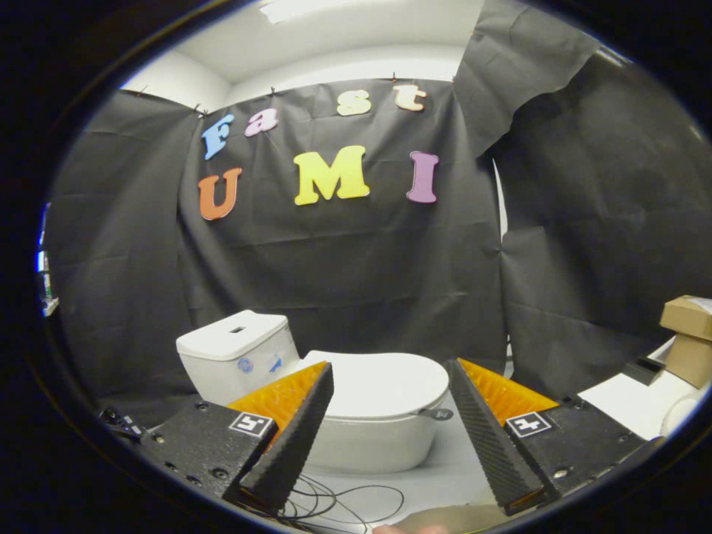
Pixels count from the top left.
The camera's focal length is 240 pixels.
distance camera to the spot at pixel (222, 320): 0.708 metres
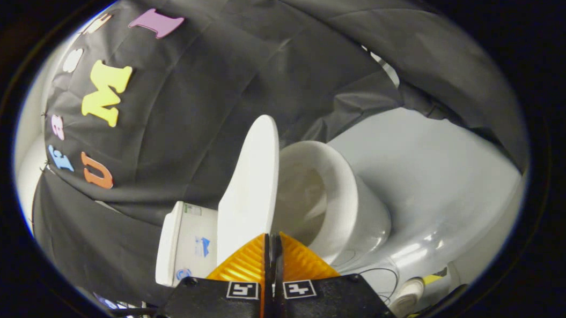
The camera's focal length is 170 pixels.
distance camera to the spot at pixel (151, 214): 1.112 metres
